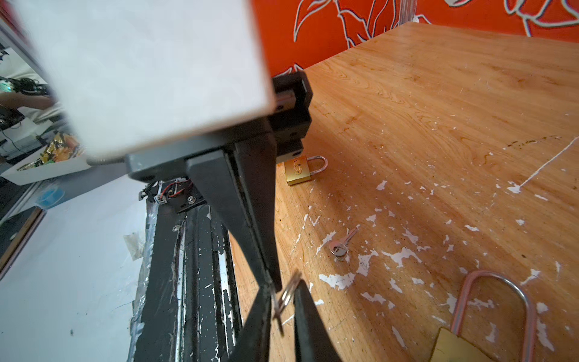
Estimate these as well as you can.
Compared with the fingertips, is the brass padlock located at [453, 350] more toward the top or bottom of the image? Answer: The brass padlock located at [453, 350] is nearer the bottom of the image than the fingertips.
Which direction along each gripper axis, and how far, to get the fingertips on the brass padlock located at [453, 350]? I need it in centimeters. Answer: The gripper should go 13 cm right, 10 cm down and 2 cm forward.
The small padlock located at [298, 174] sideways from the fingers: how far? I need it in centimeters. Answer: 3 cm right, more or less.
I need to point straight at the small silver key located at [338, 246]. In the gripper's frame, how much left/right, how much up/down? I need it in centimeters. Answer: It's 7 cm right and 10 cm down.
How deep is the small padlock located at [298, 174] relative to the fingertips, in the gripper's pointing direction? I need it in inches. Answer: Roughly 9 in.
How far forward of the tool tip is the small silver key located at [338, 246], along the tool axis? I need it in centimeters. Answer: It's 12 cm.
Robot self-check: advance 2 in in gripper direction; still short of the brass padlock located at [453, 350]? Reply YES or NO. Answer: NO
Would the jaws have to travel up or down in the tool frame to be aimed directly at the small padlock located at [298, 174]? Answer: For pointing at the small padlock located at [298, 174], the required vertical shift in the gripper frame is down.
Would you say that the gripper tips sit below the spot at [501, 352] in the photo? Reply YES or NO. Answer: NO.
